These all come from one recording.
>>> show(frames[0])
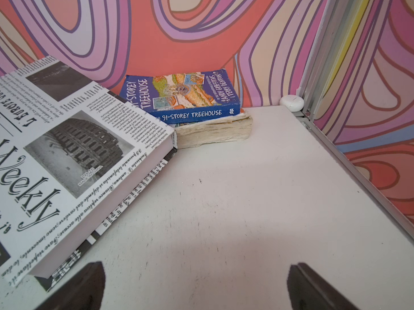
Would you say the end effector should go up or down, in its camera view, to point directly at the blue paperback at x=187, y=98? up
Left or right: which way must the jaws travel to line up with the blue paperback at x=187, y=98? left
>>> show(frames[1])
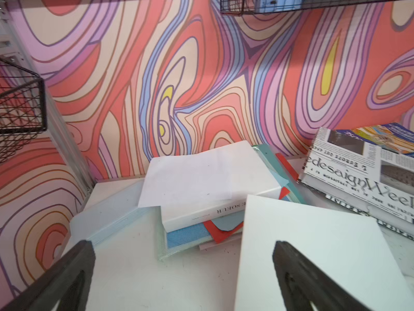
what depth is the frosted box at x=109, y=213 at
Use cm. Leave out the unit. 42.1
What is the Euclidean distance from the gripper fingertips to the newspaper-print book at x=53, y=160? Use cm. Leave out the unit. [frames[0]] 18.8
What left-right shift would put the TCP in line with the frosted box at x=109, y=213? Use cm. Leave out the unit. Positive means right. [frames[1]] -19.8
